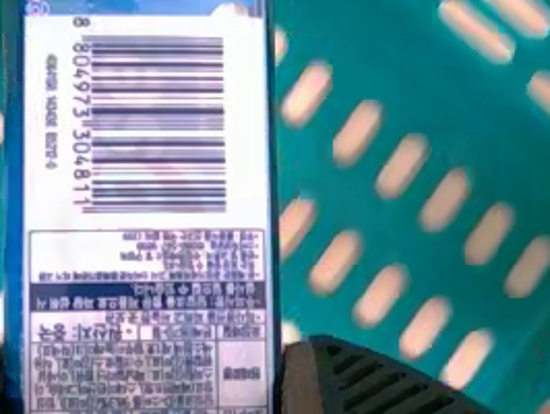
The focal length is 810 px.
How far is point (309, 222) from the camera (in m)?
0.254
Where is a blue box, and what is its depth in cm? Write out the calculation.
Location: (147, 270)
Opposite edges: (5, 250), (274, 246)
Apparent size = √((274 − 5)² + (250 − 246)²) = 269 px
Physical size ≈ 3.9 cm
Distance from the camera = focal length × physical size ÷ apparent size = 810 × 3.9 ÷ 269 = 11.7 cm
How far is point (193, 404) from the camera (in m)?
0.116
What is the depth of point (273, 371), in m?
0.117
